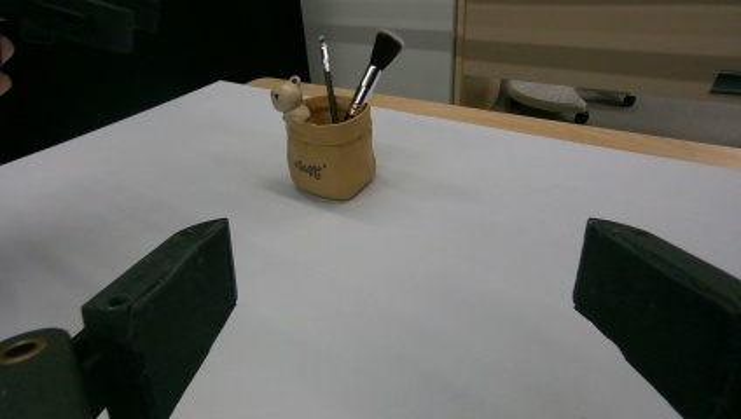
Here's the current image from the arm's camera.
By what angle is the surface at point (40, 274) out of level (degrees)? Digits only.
0
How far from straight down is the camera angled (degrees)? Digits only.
54
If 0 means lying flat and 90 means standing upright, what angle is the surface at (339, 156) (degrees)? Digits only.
88
